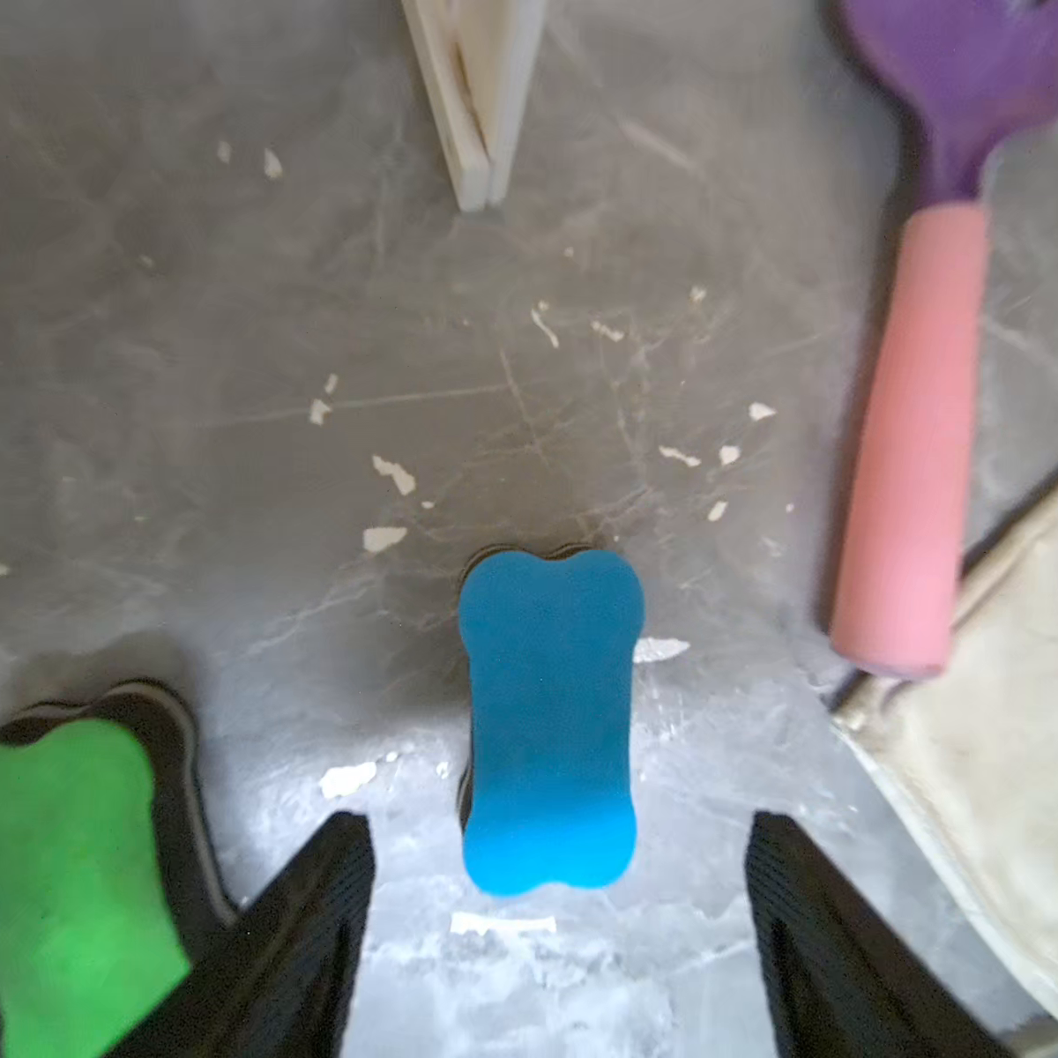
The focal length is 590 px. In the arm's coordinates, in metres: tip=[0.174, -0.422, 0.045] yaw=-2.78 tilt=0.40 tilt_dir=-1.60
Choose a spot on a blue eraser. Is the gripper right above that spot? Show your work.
Blue eraser: at (547, 725)
Going straight down, the gripper lands at: (526, 750)
Gap right in the picture ≈ 0.005 m
Gap up in the picture ≈ 0.005 m
Picture right, in the arm's axes = (cos(yaw), sin(yaw)) = (cos(-2.78), sin(-2.78)) = (-0.935, -0.354)
Picture up, in the arm's axes = (-sin(yaw), cos(yaw)) = (0.354, -0.935)
Move = gap right × picture right + gap up × picture up = 0.005 × (-0.935, -0.354) + 0.005 × (0.354, -0.935) = (-0.003, -0.006) m
New position = tip + move = (0.174, -0.422) + (-0.003, -0.006) = (0.171, -0.428) m
Length of the move = √((-0.003)² + (-0.006)²) = 0.007 m
Lined up (within 0.02 m)? 0.007 < 0.02, so yes
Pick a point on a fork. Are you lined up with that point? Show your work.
Fork: at (909, 460)
Going straight down, the gripper lands at: (526, 750)
Gap right in the picture ≈ 0.093 m
Gap up in the picture ≈ 0.057 m
Picture right, in the arm's axes = (cos(yaw), sin(yaw)) = (cos(-2.78), sin(-2.78)) = (-0.935, -0.354)
Picture up, in the arm's axes = (-sin(yaw), cos(yaw)) = (0.354, -0.935)
Move = gap right × picture right + gap up × picture up = 0.093 × (-0.935, -0.354) + 0.057 × (0.354, -0.935) = (-0.067, -0.086) m
New position = tip + move = (0.174, -0.422) + (-0.067, -0.086) = (0.107, -0.508) m
Length of the move = √((-0.067)² + (-0.086)²) = 0.109 m
Lined up (within 0.02 m)? 0.109 ≥ 0.02, so no
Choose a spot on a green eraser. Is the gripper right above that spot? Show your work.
Green eraser: at (58, 861)
Going straight down, the gripper lands at: (526, 750)
Gap right in the picture ≈ -0.091 m
Gap up in the picture ≈ -0.015 m
Picture right, in the arm's axes = (cos(yaw), sin(yaw)) = (cos(-2.78), sin(-2.78)) = (-0.935, -0.354)
Picture up, in the arm's axes = (-sin(yaw), cos(yaw)) = (0.354, -0.935)
Move = gap right × picture right + gap up × picture up = -0.091 × (-0.935, -0.354) + (-0.015) × (0.354, -0.935) = (0.080, 0.046) m
New position = tip + move = (0.174, -0.422) + (0.080, 0.046) = (0.254, -0.376) m
Length of the move = √(0.080² + 0.046²) = 0.092 m
Lined up (within 0.02 m)? 0.092 ≥ 0.02, so no
